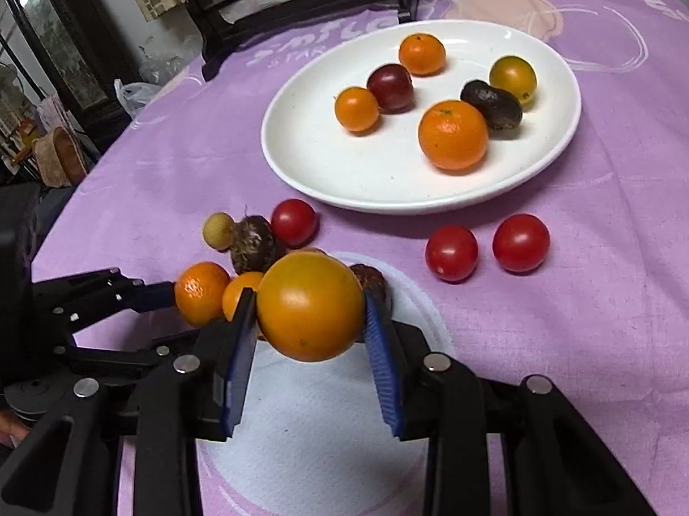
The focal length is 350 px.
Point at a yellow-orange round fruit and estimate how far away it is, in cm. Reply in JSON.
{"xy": [311, 304], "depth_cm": 10.6}
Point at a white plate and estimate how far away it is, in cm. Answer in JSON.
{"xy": [553, 156], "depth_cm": 15.7}
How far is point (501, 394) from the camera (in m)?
0.071
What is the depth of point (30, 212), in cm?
12.9
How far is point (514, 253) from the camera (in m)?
0.152
